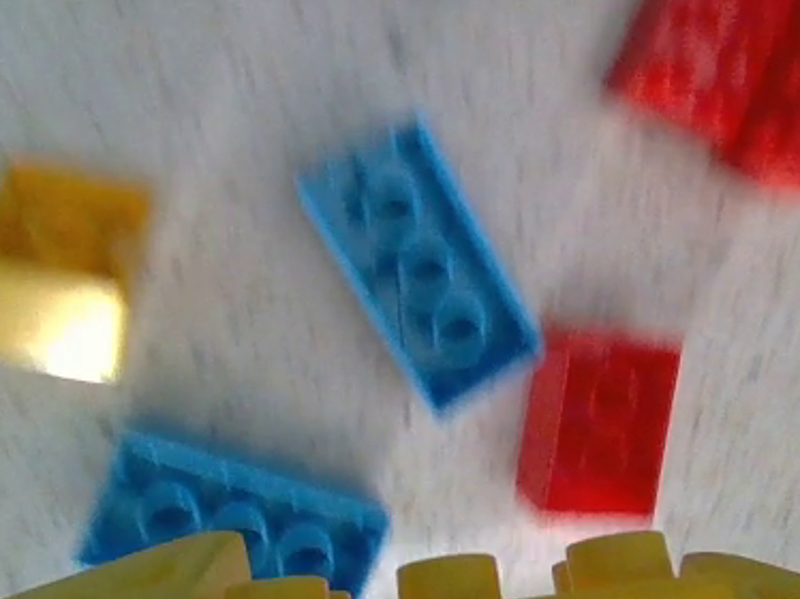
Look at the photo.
How long is the blue brick at column 388, row 210, measured along its longest visible side? In mm, please. Number only.
62
Before I do anything, I need to know how wide the blue brick at column 388, row 210 is. In mm, please. Number only.
32
what depth is the yellow lego at column 52, row 264 at
In mm, please. Number only.
166
Measure how far the blue brick at column 388, row 210 and the yellow lego at column 52, row 264 are from each other. In mm, please. Number only.
71
